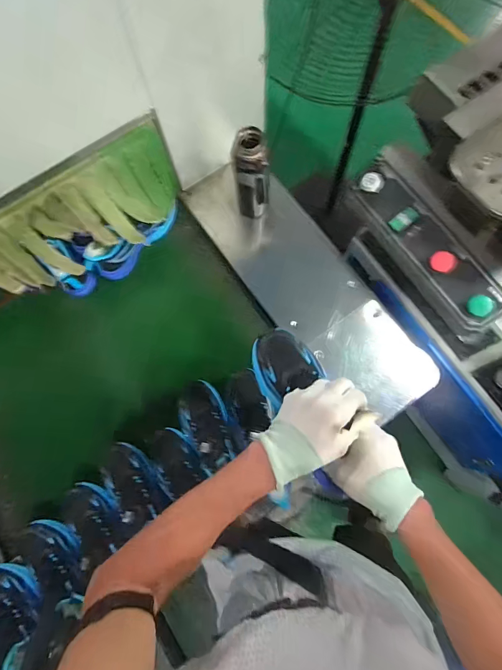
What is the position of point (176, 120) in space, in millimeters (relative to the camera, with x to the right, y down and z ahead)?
(-167, -479, 790)

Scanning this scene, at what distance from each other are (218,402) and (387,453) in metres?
0.42

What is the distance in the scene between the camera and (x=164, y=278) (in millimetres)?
977

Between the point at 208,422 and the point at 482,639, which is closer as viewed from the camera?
the point at 482,639

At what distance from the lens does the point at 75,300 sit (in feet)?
3.15

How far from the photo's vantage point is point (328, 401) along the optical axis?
402mm

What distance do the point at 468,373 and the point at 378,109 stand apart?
891 millimetres

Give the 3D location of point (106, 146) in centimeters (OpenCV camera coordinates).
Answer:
(-30.1, -39.3, 73.6)

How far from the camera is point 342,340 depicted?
0.87 m

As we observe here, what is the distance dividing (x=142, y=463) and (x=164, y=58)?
2.606 ft

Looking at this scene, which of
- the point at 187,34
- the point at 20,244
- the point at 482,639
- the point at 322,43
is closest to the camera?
the point at 482,639

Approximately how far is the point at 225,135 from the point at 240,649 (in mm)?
995

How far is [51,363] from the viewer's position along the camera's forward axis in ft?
3.11

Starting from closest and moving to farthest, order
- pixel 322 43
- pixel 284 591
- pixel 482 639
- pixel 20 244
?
pixel 482 639 → pixel 284 591 → pixel 20 244 → pixel 322 43

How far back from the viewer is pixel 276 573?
504 mm

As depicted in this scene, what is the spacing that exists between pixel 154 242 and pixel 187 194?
16.2cm

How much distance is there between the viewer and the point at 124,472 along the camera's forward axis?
2.451 feet

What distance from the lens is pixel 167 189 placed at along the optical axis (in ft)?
2.98

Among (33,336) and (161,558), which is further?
(33,336)

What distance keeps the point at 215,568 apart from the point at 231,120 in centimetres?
96.7

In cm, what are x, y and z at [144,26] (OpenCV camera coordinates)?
(-17.6, -50.7, 58.1)

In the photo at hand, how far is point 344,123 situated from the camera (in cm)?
147.3
